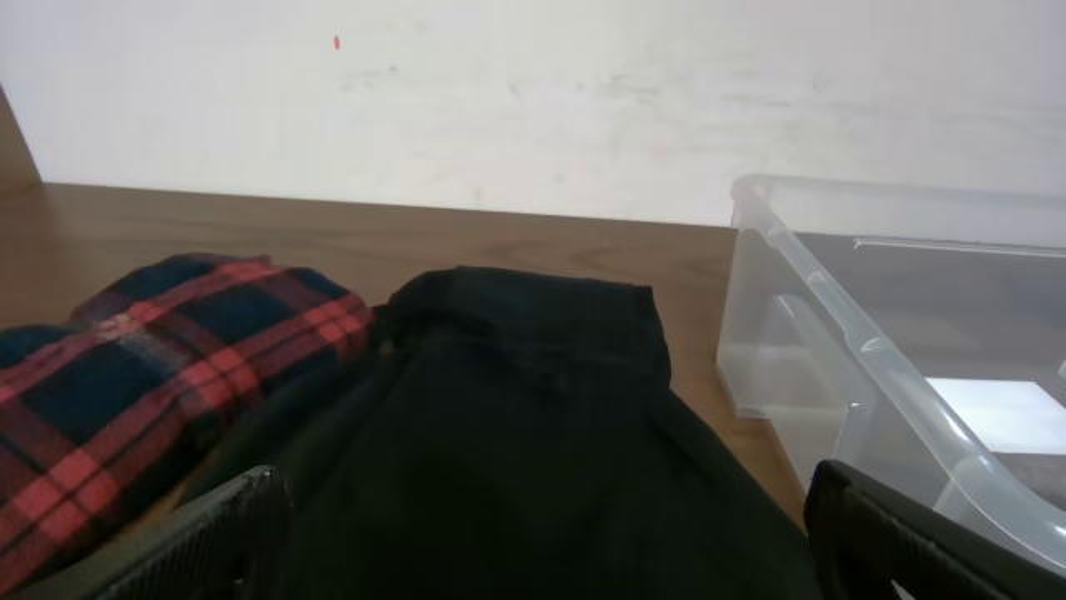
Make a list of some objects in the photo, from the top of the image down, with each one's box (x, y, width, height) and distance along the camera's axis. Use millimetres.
- clear plastic bin: [718, 175, 348, 400], 413 mm
- red plaid cloth: [0, 255, 373, 340], 255 mm
- black cloth: [190, 268, 629, 330], 277 mm

